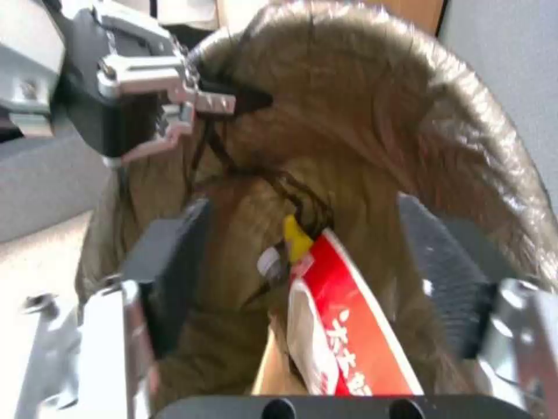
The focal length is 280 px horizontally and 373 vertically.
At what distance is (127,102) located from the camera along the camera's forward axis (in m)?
0.15

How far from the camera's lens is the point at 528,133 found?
0.42 metres

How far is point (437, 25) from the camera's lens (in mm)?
535

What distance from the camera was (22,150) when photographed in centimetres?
62.0

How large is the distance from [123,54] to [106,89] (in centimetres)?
3.0

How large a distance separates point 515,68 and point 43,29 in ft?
1.79

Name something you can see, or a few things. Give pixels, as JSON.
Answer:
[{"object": "red-and-white packet", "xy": [349, 332]}, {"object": "yellow wrapper", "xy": [296, 238]}]

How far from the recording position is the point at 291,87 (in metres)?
0.21

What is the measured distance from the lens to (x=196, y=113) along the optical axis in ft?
0.64

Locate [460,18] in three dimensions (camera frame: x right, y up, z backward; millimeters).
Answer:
(298, 235, -461)

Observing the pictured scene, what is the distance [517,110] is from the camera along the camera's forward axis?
428 millimetres

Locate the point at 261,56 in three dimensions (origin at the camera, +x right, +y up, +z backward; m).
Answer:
(-0.012, 0.078, -0.195)

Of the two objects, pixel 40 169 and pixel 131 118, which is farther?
pixel 40 169

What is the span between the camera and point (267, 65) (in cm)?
19.9

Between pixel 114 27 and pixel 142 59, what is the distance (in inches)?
1.21

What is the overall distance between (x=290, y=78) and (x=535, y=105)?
413mm

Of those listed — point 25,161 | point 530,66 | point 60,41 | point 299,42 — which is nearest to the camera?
point 60,41

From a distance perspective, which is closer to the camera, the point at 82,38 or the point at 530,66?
the point at 82,38
